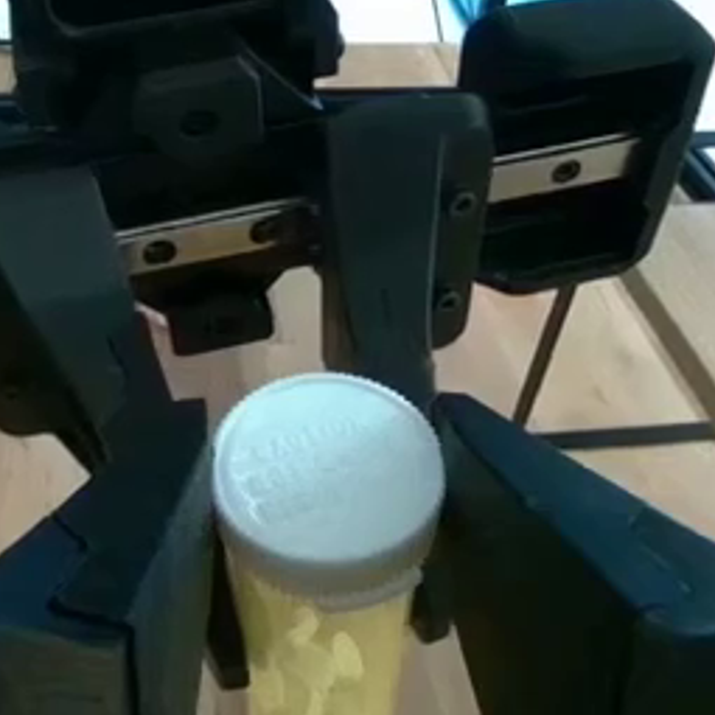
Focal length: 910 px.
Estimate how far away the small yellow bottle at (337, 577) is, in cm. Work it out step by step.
Physical size ≈ 2.0 cm
Edge pixels: (234, 577), (419, 577)
Size in pixels = 419 − 234 = 185 px
Depth = focal length × physical size ÷ size in pixels = 910 × 2.0 ÷ 185 = 9.8 cm
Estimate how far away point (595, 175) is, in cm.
17.9
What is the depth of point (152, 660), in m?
0.066
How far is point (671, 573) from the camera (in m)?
0.064
